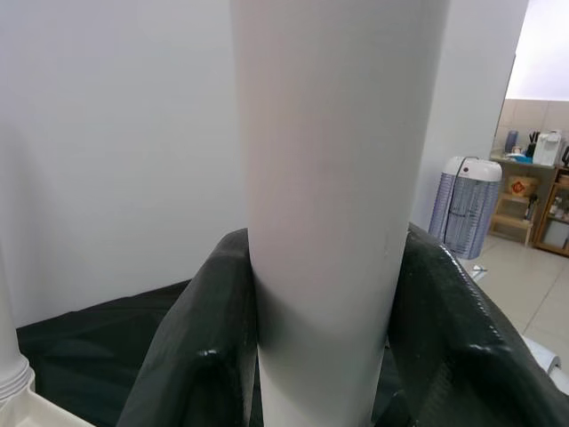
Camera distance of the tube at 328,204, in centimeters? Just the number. 5.9
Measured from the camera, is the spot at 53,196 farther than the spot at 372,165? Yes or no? Yes
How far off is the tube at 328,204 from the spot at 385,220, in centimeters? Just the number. 1.1
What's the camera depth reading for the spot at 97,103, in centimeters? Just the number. 43.8
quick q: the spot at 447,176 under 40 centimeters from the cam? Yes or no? No
